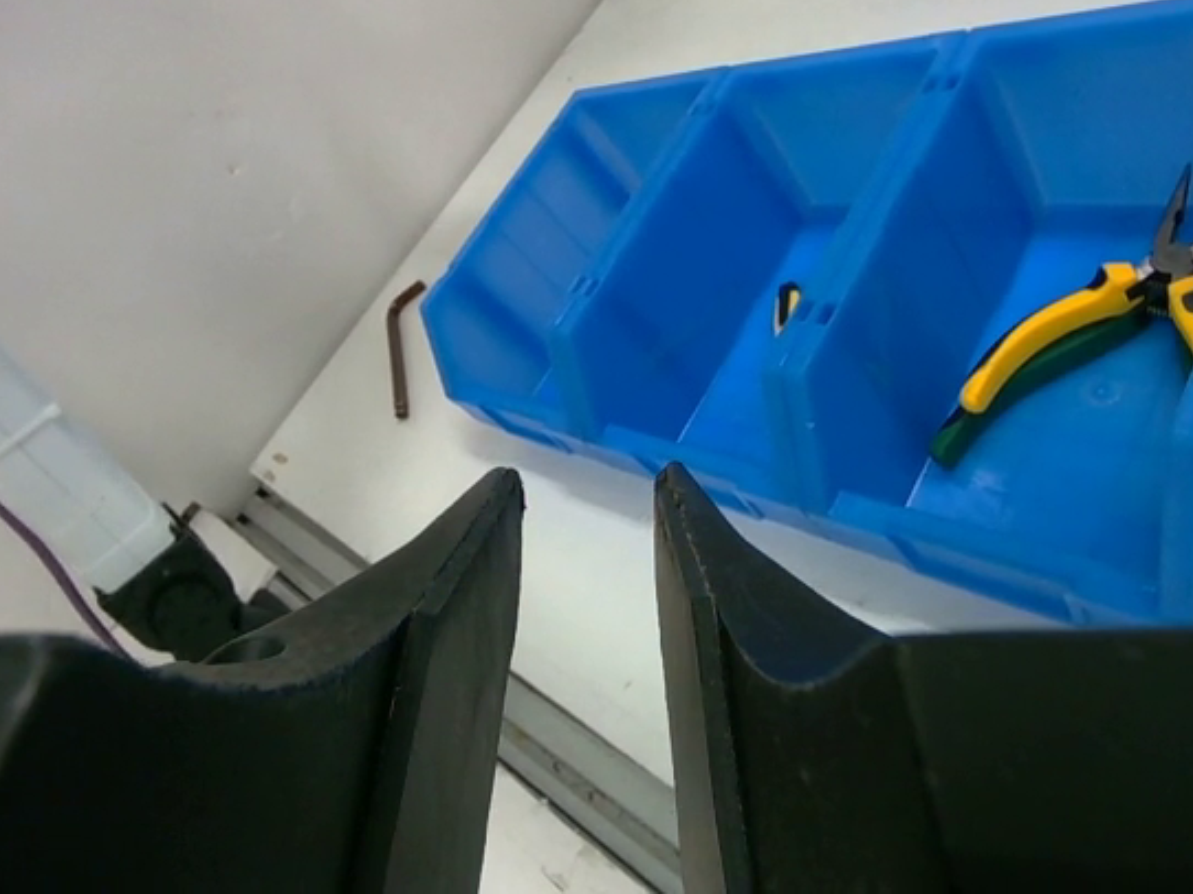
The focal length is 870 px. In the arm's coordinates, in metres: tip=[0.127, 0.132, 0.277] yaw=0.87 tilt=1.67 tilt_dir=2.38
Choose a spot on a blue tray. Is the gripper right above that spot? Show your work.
Blue tray: at (936, 183)
Spot straight below the gripper: (1033, 877)
Error right in the picture: about 0.071 m (measured in the arm's xy plane; from this camera angle, the point appears left of the landing spot)
Error up in the picture: about 0.246 m
Picture right, in the arm's axes = (cos(yaw), sin(yaw)) = (cos(0.87), sin(0.87)) = (0.645, 0.764)
Picture up, in the arm's axes = (-sin(yaw), cos(yaw)) = (-0.764, 0.645)
Move = error right * picture right + error up * picture up = 0.071 * (0.645, 0.764) + 0.246 * (-0.764, 0.645) = (-0.142, 0.213) m
Goal = tip + move = (0.127, 0.132) + (-0.142, 0.213) = (-0.015, 0.345) m
Length of the move = sqrt((-0.142)^2 + 0.213^2) = 0.256 m
Lined up (within 0.02 m)? 0.256 >= 0.02, so no
